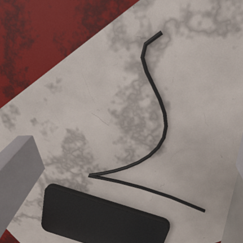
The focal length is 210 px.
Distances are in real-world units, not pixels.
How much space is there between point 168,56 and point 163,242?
219 mm

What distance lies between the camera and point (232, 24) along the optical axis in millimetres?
169

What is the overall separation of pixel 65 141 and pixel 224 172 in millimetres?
179

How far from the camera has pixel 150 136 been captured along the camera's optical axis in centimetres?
22.1

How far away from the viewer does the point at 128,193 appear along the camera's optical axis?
0.253m

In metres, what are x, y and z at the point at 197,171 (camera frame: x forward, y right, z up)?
(0.221, 0.082, -0.055)

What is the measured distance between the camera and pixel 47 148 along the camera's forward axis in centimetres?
25.8

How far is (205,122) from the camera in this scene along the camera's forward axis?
0.661 feet

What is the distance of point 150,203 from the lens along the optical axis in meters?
0.250

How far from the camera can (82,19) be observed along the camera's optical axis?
202 millimetres

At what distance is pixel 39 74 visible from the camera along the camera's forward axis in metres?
0.232

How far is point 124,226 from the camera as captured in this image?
0.260 m

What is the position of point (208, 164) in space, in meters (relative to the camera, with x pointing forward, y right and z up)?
(0.215, 0.093, -0.046)

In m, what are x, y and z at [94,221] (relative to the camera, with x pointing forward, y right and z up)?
(0.269, -0.032, -0.125)

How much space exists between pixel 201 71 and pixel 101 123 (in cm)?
11.3
